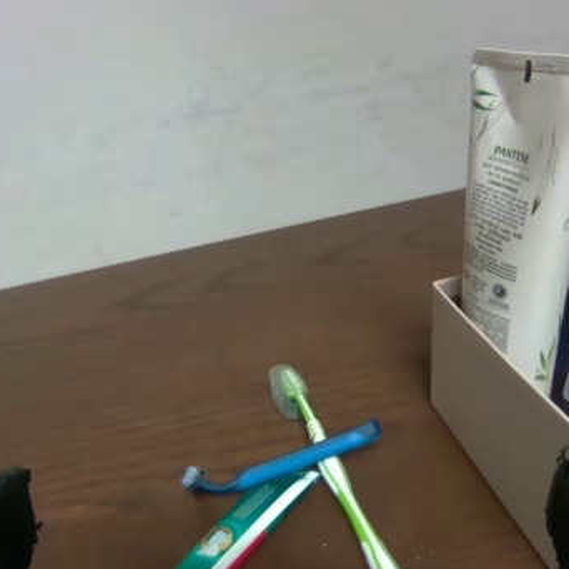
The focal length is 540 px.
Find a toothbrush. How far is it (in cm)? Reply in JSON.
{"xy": [293, 463], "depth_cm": 31.1}
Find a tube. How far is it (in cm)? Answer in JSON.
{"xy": [536, 90], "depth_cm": 22.3}
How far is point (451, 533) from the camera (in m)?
0.277
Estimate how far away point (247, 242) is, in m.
0.620
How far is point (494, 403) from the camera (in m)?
0.266
